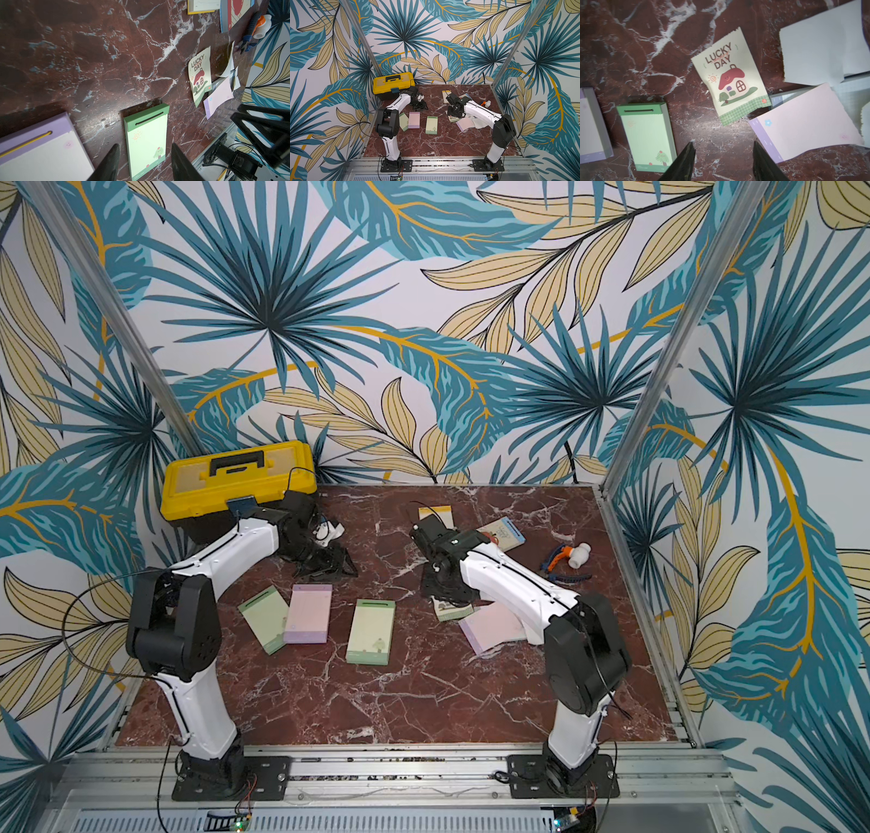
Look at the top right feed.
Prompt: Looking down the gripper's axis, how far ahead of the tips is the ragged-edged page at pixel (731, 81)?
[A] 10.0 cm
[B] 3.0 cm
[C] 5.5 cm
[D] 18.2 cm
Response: [A]

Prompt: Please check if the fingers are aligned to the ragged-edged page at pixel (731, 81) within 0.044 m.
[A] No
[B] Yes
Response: [B]

